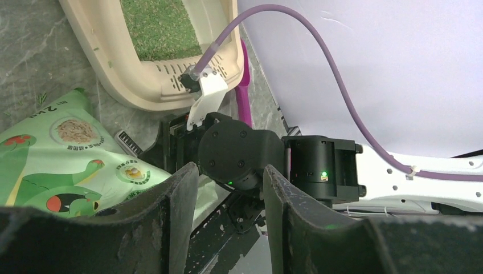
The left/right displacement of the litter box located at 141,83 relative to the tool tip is 12 centimetres left.
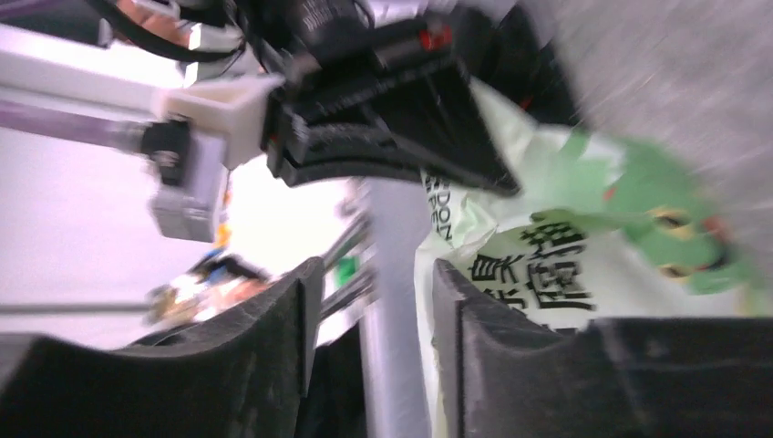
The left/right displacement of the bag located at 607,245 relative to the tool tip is 11 centimetres right.
